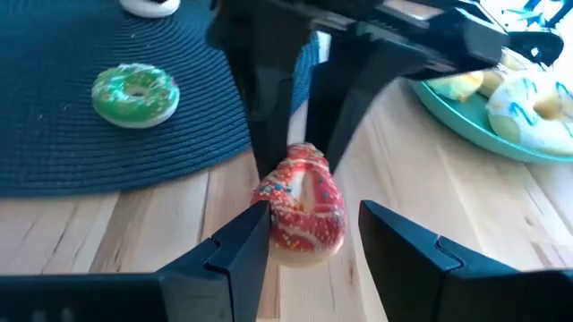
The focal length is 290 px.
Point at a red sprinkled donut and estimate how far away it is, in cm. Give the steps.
Position in the image: (299, 189)
Opposite edges: (282, 161), (319, 261)
Apparent span = sqrt((319 - 282)^2 + (261 - 161)^2) = 107 px
Real span: about 4.2 cm
Distance = focal length * real span / apparent span = 290 * 4.2 / 107 = 11.4 cm
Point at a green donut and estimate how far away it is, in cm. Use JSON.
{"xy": [134, 89], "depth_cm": 18.0}
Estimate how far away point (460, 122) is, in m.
0.24
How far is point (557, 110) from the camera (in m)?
0.25
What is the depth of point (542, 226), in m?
0.22
